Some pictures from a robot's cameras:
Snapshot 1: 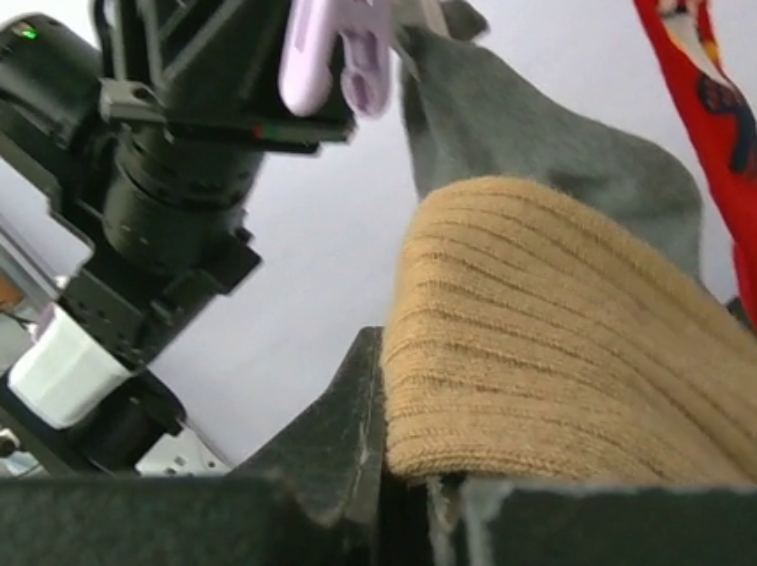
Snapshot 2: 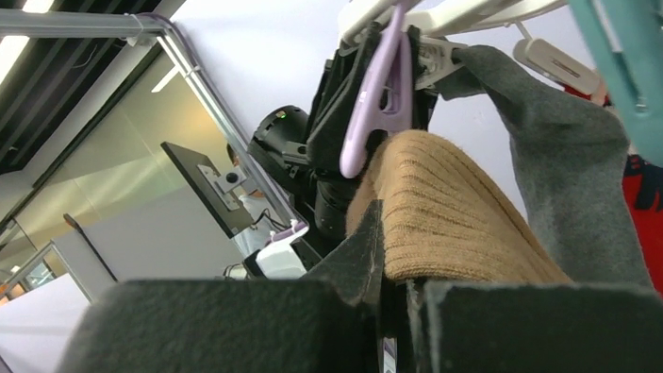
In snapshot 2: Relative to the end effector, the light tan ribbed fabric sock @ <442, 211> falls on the right.
